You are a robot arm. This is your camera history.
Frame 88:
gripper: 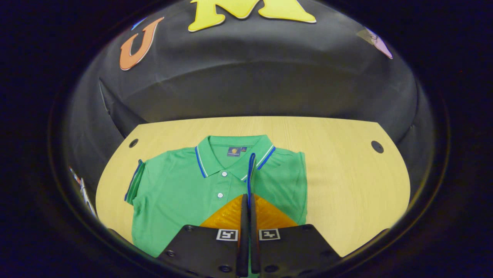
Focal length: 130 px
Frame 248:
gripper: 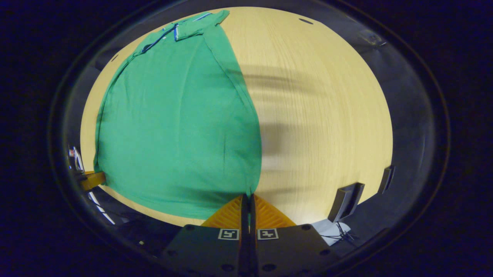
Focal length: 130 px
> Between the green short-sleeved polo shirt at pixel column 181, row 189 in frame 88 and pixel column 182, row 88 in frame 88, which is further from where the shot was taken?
Pixel column 182, row 88 in frame 88
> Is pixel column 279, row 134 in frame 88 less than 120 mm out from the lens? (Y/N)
N
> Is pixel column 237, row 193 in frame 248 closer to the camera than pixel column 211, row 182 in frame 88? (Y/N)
Y
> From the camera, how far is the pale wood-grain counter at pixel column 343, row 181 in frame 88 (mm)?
179 mm
